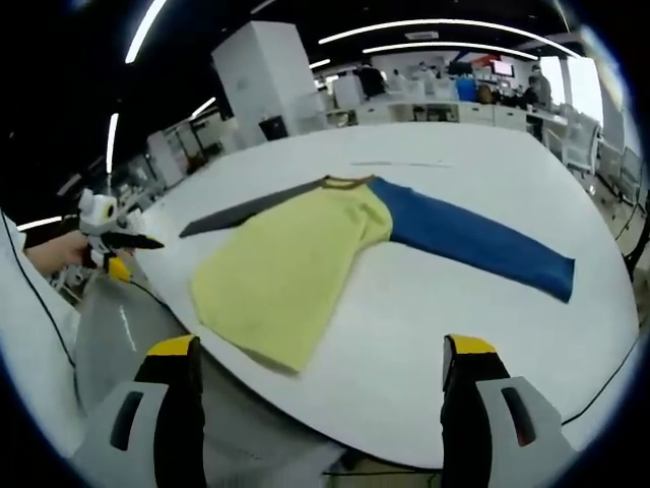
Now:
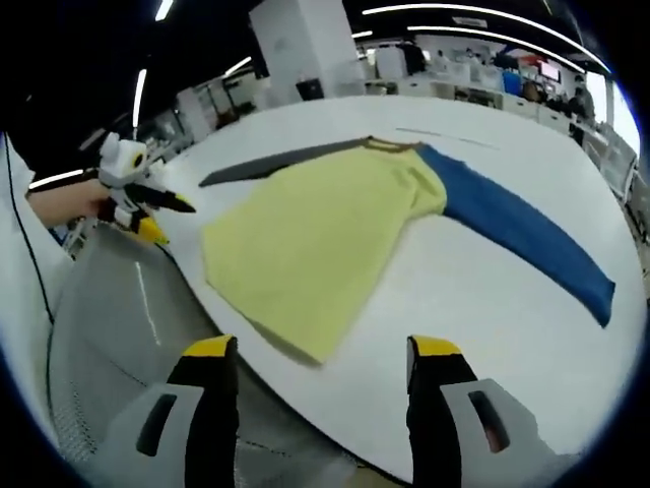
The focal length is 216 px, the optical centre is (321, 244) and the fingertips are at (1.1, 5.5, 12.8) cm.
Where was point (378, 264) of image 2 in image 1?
[335, 291]
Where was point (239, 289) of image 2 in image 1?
[227, 323]
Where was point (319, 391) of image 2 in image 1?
[300, 394]
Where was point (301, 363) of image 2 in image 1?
[281, 373]
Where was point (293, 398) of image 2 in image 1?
[282, 403]
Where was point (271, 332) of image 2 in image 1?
[257, 354]
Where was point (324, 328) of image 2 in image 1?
[297, 345]
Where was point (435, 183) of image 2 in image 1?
[382, 213]
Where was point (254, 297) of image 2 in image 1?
[240, 329]
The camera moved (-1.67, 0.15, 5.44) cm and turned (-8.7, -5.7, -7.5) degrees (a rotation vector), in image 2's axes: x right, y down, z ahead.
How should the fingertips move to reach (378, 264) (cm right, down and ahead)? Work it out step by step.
Same point in image 1: (335, 291)
Lens distortion: small
With the camera's turn undone = (335, 291) rotated by (8.7, 5.7, 7.5) degrees = (352, 261)
Shift in x = 352 - 378 = -26 px
Pixels from centre = 352 - 321 = 31 px
Depth = (focal length × move right - pixels from centre × move ahead) / shift = (216 × (-1.67) - 31 × 5.44) / (-26) = (-360.72 - 168.64) / (-26) = -529.36 / (-26) = 20.4 cm
Right of the camera = (x - centre x) × depth / focal length = (378 - 321) × 20.4 / 216 = 5.4 cm
Down from the camera = (y - centre y) × depth / focal length = (264 - 244) × 20.4 / 216 = 1.9 cm
Offset = (right, down, depth) - fingertips = (5.4, 1.9, 20.4) - (1.1, 5.5, 12.8) = (4.3, -3.6, 7.6) cm
Between the fingers? no
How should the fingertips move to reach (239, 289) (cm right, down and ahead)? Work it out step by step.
Same point in image 1: (227, 323)
Lens distortion: too large to triangulate
Depth by eye ≈ 22.8 cm
Right of the camera ≈ -9.3 cm
Down from the camera ≈ 5.0 cm
Offset = (right, down, depth) - fingertips = (-9.3, 5.0, 22.8) - (1.1, 5.5, 12.8) = (-10.4, -0.5, 10.0) cm
Between the fingers? no
